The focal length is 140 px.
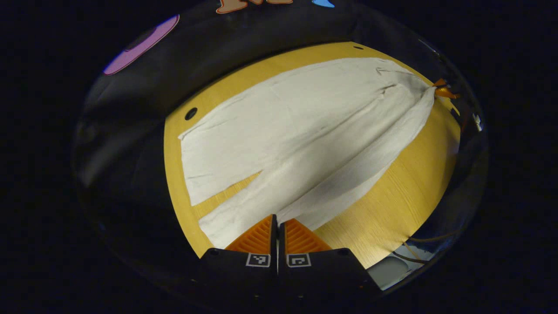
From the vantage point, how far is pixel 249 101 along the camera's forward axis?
0.890 ft

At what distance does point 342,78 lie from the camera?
251 mm

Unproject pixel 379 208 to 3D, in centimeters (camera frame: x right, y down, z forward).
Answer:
(15.2, 8.3, 16.0)

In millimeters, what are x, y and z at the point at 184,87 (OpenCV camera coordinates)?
(-280, -242, 285)

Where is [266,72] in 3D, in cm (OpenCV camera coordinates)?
(-3.5, -27.1, 31.0)

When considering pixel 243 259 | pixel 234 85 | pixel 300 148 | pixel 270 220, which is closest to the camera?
pixel 243 259

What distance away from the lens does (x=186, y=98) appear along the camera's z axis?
13.05 inches

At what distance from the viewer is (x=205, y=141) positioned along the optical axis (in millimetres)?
255

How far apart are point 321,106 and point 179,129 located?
34.8 cm

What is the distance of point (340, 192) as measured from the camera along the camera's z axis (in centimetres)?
17.1

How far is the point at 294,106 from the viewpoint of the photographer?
0.799 ft

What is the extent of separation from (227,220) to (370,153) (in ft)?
0.82

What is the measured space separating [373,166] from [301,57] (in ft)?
1.34

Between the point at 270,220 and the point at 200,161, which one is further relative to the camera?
the point at 200,161

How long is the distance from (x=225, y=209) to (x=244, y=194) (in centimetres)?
4.5

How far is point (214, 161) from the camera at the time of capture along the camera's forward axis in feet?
0.77

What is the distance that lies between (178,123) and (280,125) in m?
0.30

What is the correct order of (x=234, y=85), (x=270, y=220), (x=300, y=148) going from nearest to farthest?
(x=270, y=220) < (x=300, y=148) < (x=234, y=85)

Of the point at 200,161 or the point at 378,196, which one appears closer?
the point at 378,196

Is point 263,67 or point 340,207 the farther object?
point 263,67

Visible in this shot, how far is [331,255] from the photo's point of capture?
63mm

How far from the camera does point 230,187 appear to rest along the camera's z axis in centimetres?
21.4

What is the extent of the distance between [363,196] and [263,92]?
0.972 feet
